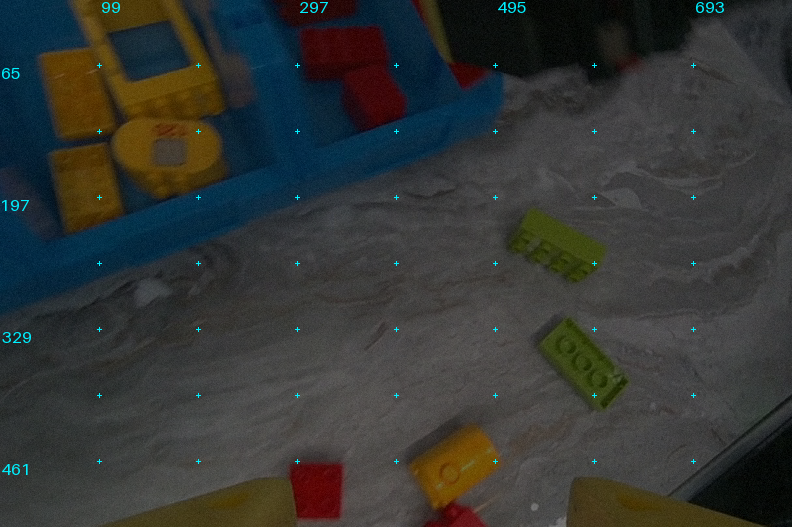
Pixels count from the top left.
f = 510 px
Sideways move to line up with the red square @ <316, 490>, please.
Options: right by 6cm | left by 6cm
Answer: left by 6cm
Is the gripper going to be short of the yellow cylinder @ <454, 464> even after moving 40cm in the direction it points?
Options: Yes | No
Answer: No
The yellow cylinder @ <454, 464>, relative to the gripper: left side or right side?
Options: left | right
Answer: right
